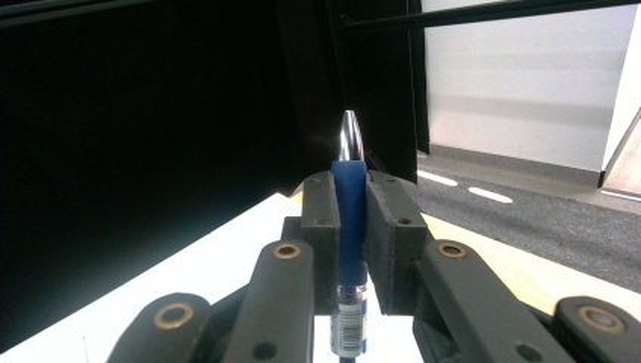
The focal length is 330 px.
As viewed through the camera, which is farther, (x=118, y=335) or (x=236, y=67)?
(x=236, y=67)

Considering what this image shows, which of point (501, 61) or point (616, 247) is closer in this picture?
point (616, 247)

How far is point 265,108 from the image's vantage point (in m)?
1.102

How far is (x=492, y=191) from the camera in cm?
147.1

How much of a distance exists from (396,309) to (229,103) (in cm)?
101.1

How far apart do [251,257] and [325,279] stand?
347 millimetres

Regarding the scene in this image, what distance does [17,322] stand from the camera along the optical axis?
30.25 inches

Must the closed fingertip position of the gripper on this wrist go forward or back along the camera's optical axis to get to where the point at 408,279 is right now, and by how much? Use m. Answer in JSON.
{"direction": "back", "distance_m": 0.036}

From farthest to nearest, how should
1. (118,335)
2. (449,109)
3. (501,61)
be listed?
(449,109) > (501,61) > (118,335)

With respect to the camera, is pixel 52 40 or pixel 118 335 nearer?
pixel 118 335

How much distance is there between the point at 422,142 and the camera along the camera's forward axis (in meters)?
1.837

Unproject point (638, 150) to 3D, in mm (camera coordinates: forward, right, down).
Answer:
(1460, 1424, -136)

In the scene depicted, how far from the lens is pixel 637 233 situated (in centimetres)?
110.9

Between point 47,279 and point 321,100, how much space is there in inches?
38.62

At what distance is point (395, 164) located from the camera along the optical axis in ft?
4.574

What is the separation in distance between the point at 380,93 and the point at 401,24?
0.969ft

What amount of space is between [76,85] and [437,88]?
1.467 metres

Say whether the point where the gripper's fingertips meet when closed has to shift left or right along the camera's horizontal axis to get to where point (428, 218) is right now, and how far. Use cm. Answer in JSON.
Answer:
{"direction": "right", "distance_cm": 13.3}

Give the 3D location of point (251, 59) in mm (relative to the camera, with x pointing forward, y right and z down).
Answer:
(1026, -213, -379)

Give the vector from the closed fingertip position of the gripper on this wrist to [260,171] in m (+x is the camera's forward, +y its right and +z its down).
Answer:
(1.032, -0.214, -0.039)

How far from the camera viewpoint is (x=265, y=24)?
1.022 metres

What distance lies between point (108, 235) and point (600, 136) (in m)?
1.685

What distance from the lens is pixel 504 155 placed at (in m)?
1.538

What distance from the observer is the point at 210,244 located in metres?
0.446

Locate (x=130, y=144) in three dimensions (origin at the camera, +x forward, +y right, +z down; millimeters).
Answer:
(841, -486, -94)

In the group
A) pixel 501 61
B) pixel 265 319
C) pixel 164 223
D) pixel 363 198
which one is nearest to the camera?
pixel 265 319

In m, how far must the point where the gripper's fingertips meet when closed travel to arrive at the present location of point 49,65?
0.867
